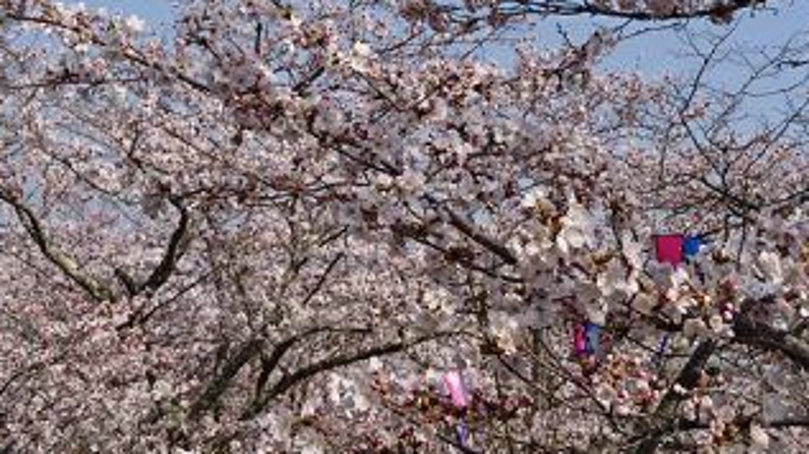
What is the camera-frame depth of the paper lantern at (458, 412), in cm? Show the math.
Edges: (447, 369), (469, 450)
True size across the line of sight ≈ 22.7 cm
Size in the image = √((469 - 447)² + (450 - 369)²) = 84 px
Focal length ≈ 1270 px
Depth = focal length · true size / size in the image = 1270 · 22.7 / 84 = 343.2 cm
